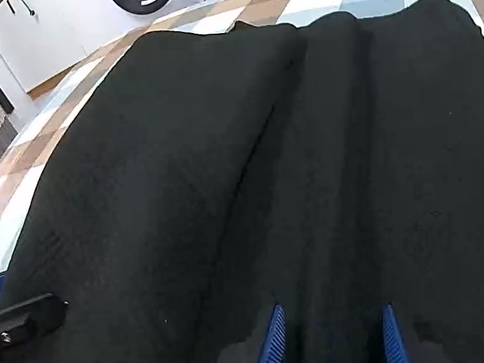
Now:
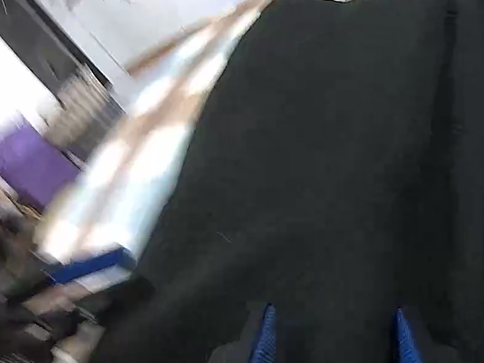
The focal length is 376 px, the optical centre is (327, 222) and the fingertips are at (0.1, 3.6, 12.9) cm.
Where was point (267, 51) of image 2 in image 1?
[135, 80]
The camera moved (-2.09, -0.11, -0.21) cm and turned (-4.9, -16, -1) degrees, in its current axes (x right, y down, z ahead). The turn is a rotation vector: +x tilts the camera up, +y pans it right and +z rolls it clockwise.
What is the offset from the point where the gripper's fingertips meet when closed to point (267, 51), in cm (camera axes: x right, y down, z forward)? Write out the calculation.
Match in image 1: (135, 80)
Lens distortion: too large to triangulate
Depth ≈ 24.0 cm
Right of the camera ≈ -4.2 cm
Down from the camera ≈ -11.9 cm
Offset = (right, down, depth) − fingertips = (-4.2, -11.9, 24.0) − (0.1, 3.6, 12.9) = (-4.3, -15.5, 11.1) cm
Would the fingertips close on that exact spot? no
